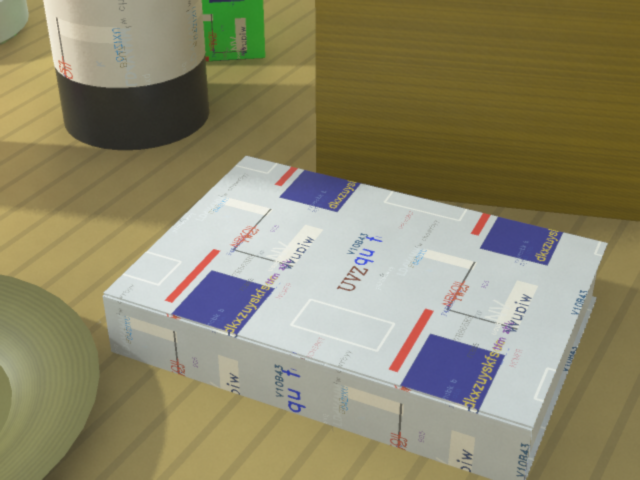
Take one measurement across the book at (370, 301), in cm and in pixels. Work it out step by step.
True size ≈ 18.7 cm
Edge pixels: (165, 233), (569, 367)
Size in pixels = √((569 - 165)² + (367 - 233)²) = 426 px
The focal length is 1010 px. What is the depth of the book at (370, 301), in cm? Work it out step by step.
Depth = focal length · true size / size in pixels = 1010 · 18.7 / 426 = 44.3 cm
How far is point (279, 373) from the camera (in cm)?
40.0
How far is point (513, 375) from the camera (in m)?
0.380
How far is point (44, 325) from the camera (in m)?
0.435
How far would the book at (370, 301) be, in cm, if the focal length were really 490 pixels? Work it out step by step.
Depth = focal length · true size / size in pixels = 490 · 18.7 / 426 = 21.5 cm
